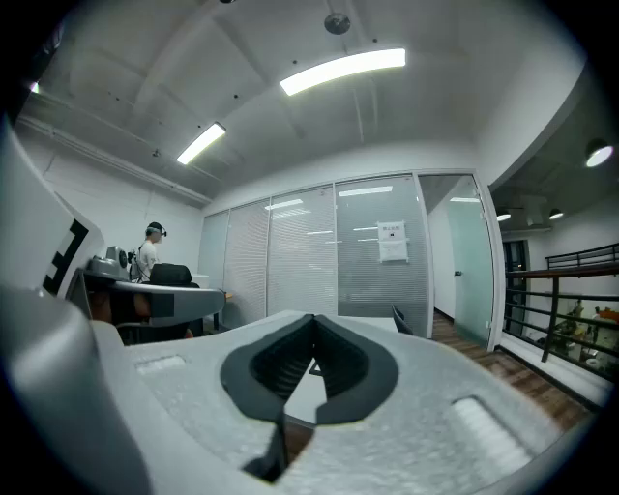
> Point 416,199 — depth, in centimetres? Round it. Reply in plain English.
Its depth is about 162cm.
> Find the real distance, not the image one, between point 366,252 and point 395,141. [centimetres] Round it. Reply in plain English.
~179cm
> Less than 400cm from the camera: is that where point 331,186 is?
Yes
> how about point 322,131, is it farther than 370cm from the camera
No
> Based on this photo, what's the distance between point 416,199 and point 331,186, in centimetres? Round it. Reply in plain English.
Approximately 118cm.
